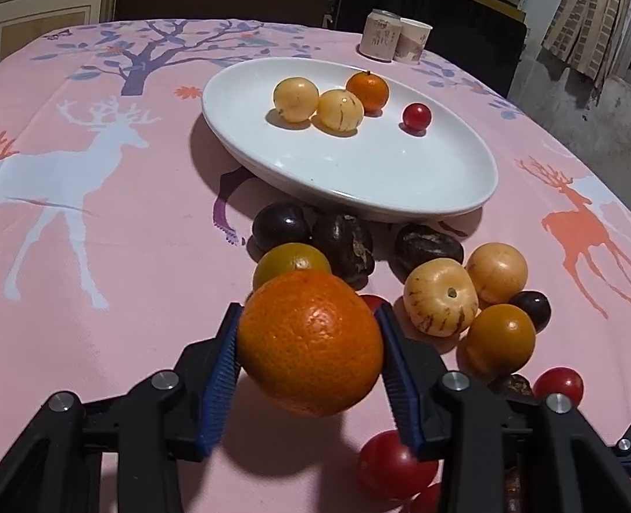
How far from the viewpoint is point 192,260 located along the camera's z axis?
183 millimetres

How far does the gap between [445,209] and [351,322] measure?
0.138m

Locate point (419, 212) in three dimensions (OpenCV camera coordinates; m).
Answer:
(0.060, -0.025, 0.200)

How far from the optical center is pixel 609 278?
259mm

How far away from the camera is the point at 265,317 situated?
0.096m

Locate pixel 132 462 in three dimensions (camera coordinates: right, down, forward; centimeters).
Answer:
(-3.4, 4.0, 5.4)

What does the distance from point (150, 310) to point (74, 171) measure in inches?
5.18

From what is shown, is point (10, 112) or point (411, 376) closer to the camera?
point (411, 376)

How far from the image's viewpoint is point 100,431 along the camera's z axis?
0.209ft

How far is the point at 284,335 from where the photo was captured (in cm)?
9.1

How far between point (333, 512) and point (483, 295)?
0.149 meters

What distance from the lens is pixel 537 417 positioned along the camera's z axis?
66mm

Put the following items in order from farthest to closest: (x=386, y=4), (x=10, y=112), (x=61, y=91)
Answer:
(x=386, y=4) > (x=61, y=91) > (x=10, y=112)

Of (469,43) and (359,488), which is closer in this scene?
(359,488)

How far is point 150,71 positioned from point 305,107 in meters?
0.214

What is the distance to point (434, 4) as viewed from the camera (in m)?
1.154

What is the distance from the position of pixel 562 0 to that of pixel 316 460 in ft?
6.364

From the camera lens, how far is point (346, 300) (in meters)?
0.100

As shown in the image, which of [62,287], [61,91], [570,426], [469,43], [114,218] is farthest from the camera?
[469,43]

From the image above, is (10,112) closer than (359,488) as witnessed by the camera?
No

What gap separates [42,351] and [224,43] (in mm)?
514

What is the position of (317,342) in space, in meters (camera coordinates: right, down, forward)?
(0.001, 0.022, 0.090)

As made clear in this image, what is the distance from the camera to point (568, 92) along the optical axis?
124.5 cm
